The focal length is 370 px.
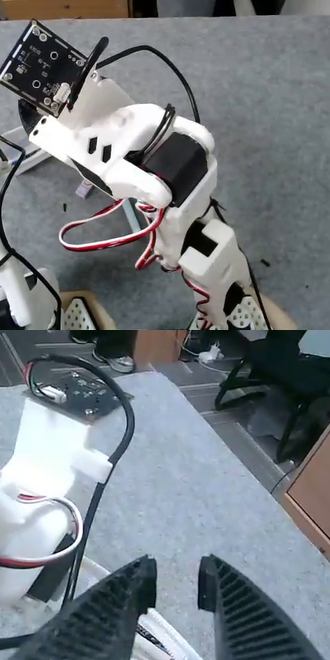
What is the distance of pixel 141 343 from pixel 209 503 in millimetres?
1526

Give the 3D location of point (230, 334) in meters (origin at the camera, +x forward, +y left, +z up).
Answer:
(2.238, -0.392, 0.959)

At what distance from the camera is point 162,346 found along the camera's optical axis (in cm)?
191.5

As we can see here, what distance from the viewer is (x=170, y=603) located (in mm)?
420

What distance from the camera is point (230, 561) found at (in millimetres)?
476

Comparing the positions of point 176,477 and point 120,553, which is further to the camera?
point 176,477

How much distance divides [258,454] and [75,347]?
100.8 cm

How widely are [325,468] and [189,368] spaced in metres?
1.08

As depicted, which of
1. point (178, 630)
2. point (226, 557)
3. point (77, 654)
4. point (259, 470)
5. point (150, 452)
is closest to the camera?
point (77, 654)

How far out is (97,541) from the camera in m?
0.45

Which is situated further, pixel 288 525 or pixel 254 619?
pixel 288 525

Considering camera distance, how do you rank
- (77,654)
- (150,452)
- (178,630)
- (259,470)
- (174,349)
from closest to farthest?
1. (77,654)
2. (178,630)
3. (150,452)
4. (259,470)
5. (174,349)

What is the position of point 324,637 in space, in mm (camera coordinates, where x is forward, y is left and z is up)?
(438, -192, -172)

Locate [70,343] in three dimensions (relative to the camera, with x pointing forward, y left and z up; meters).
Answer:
(1.832, 0.453, 0.725)

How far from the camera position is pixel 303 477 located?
117.9cm

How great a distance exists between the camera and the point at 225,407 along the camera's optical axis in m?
1.79

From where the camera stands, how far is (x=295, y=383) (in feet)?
4.49

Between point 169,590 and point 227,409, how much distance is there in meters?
1.49

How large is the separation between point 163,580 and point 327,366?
1274mm

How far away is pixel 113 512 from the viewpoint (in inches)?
19.04

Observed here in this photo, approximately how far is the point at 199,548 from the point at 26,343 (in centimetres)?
162.4

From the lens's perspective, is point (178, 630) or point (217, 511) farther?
point (217, 511)

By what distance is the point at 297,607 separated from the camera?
45.6 centimetres
